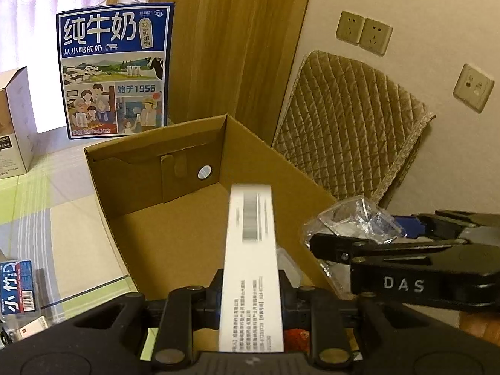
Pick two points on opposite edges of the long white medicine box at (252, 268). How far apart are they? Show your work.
True size ~ 2.2 cm
Edge pixels: (224, 268), (278, 268)
Size in the image = 278 - 224 = 54 px
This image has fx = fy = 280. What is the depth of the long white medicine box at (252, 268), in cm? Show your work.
Distance from the camera = focal length * true size / size in the image = 280 * 2.2 / 54 = 11.4 cm
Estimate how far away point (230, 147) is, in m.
0.423
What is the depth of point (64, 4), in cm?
80.0
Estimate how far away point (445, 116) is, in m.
0.537
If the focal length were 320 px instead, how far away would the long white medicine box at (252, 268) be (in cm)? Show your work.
Distance from the camera = focal length * true size / size in the image = 320 * 2.2 / 54 = 13.0 cm
